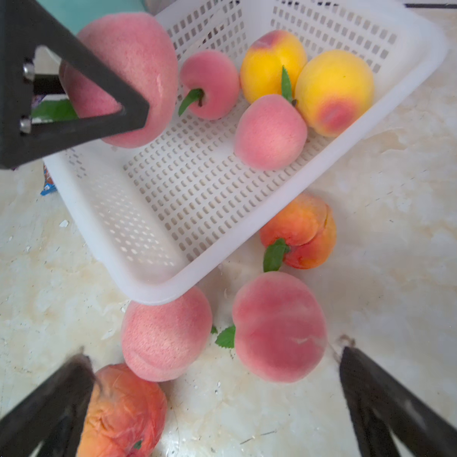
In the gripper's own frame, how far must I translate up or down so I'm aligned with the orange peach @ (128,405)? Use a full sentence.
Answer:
In the end effector's frame, the vertical correction needed to align with the orange peach @ (128,405) is 12.5 cm down.
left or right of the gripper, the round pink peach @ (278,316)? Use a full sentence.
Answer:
From the hand's current position, the round pink peach @ (278,316) is to the right.
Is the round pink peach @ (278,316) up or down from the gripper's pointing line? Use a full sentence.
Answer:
To aim directly at the round pink peach @ (278,316), the end effector must shift, in its own frame, down.
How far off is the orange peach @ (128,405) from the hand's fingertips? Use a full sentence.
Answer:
From the end effector fingertips to the orange peach @ (128,405) it is 15.5 cm.
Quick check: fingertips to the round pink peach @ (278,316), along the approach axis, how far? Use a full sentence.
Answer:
In the pointing direction, the distance still to close between the jaws and the round pink peach @ (278,316) is 8.4 cm.
